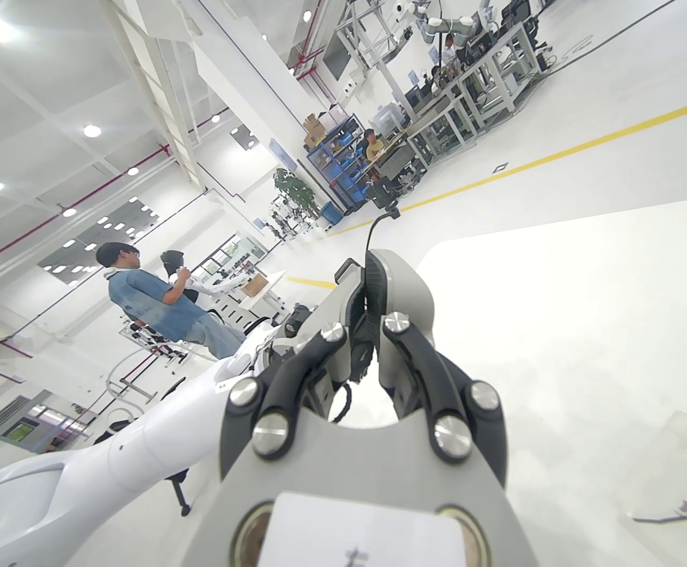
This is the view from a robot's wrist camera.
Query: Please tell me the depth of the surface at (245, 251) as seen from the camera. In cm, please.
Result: It's roughly 609.3 cm from the lens.
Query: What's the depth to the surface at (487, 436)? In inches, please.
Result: Close to 2.5 in.
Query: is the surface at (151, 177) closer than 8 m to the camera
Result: Yes
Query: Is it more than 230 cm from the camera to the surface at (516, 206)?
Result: No
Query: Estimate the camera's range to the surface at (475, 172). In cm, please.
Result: I'd estimate 268.1 cm.
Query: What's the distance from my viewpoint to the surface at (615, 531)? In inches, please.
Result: Approximately 7.3 in.
